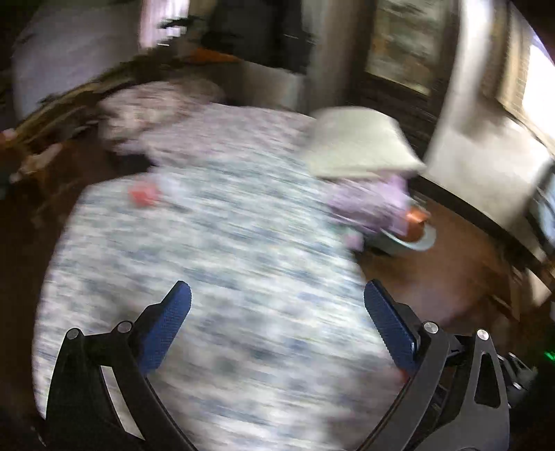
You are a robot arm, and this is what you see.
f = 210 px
Give the 3D distance separating the spot at (163, 128) and the spot at (212, 152). Measure in inches. Number only.
=> 22.3
Give the 3D distance separating the spot at (111, 266) and the spot at (246, 55). Measure in inches. Number only.
=> 42.4
Give the 3D distance separating the spot at (163, 379) and the spot at (156, 75). Measure in inches. Number only.
=> 123.3
How far into the scene is the spot at (156, 75), counting from the camera, in inches? Number only.
=> 77.2
Is the spot at (212, 152) farther from the camera than the spot at (329, 337), or is it the other way around?
=> spot at (212, 152)
How far from the camera would you say the spot at (163, 379) is, in inches? Number only.
=> 5.9
Depth estimate for the spot at (111, 266), please. Measure in inches. Number only.
=> 9.1
Given 20 inches, is the spot at (246, 55) nearer the camera than that? Return a boolean.
=> False
